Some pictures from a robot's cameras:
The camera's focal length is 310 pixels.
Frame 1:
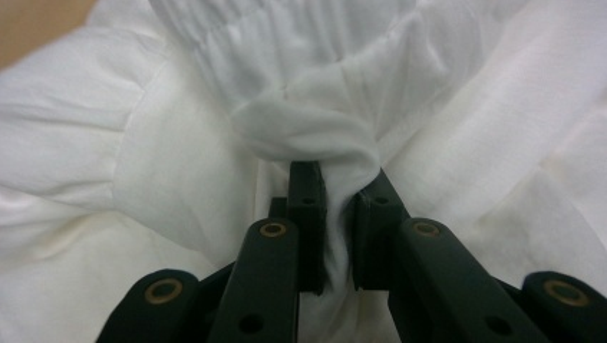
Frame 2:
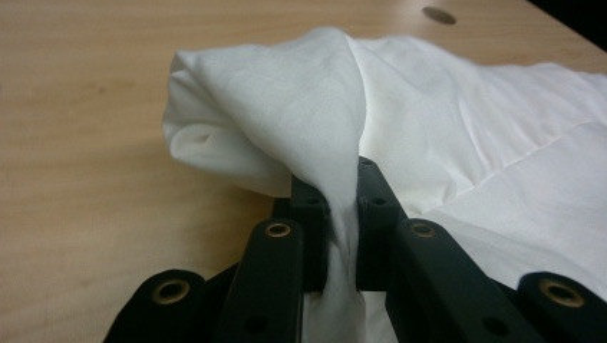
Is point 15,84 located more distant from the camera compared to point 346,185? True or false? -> True.
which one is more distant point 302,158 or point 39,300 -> Point 39,300.
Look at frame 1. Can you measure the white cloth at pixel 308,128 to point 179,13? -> Just about 8.3 centimeters.
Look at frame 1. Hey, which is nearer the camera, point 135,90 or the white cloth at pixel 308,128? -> The white cloth at pixel 308,128.
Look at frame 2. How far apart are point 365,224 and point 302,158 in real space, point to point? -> Roughly 2.7 centimeters.
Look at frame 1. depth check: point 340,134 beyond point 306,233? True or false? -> True.
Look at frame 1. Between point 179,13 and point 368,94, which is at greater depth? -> It would be point 179,13.
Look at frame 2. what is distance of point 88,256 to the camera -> 15.5 centimeters or so.
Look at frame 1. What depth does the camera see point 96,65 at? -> About 14.5 centimeters from the camera.
